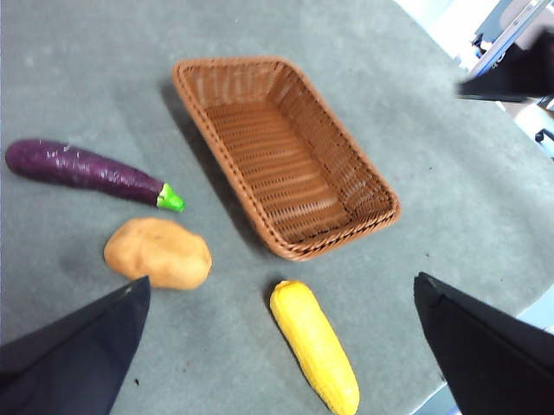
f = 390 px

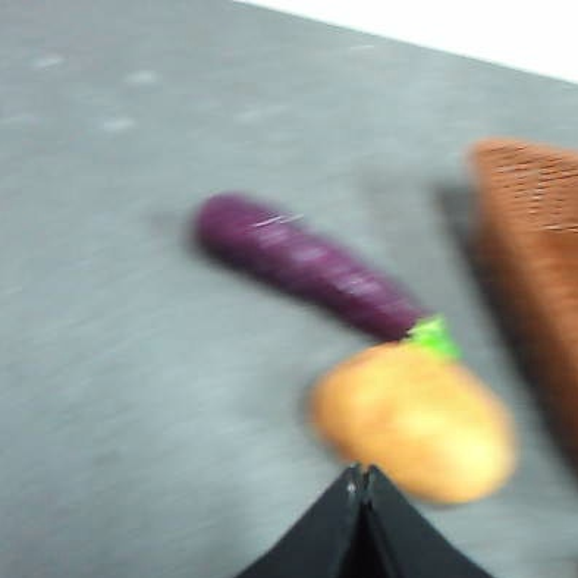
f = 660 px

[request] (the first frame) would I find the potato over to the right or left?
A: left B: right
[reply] A: left
